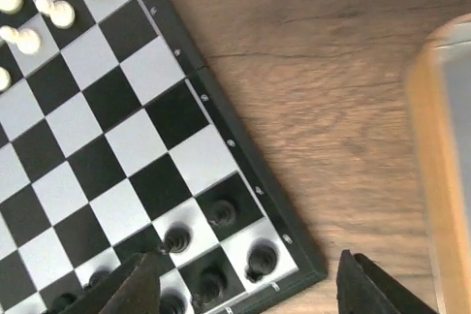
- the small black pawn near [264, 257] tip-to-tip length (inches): 0.9
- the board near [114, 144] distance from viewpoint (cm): 23.8
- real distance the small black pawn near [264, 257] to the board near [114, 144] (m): 0.115
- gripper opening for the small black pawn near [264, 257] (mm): 16
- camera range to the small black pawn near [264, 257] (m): 0.214
